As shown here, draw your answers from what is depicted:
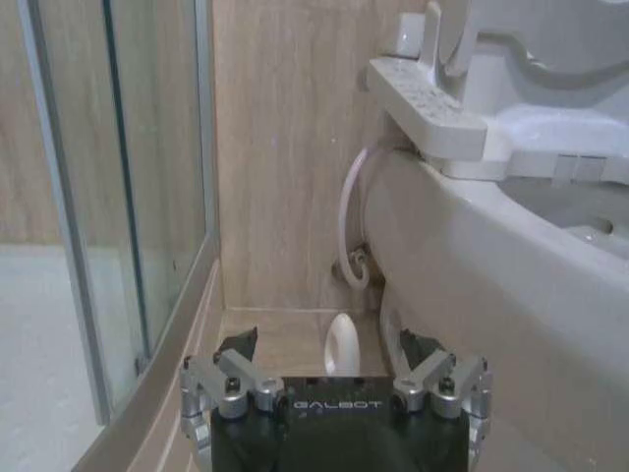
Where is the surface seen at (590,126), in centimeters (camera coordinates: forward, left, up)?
(48.4, -42.0, 12.8)

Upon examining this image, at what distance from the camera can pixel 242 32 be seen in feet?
2.324

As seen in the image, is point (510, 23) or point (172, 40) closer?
point (510, 23)

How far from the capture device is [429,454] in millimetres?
117

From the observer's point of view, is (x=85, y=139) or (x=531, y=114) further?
(x=531, y=114)

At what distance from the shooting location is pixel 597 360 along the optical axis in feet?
0.889

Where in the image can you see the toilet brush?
[343,345]

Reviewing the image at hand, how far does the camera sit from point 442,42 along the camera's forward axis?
1.549 feet

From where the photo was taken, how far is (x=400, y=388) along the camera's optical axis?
5.15 inches

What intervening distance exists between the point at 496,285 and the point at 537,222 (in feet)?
0.213

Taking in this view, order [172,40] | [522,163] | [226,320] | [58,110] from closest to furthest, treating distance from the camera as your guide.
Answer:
[58,110], [522,163], [172,40], [226,320]

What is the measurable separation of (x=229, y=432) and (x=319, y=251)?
2.389ft

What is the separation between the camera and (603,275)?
267mm

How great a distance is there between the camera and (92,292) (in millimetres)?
380

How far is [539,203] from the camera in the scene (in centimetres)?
49.9

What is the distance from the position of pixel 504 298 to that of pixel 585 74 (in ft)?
1.040

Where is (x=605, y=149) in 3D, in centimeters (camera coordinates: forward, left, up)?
(47.1, -43.2, 9.8)

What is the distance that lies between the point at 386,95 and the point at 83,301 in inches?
16.96
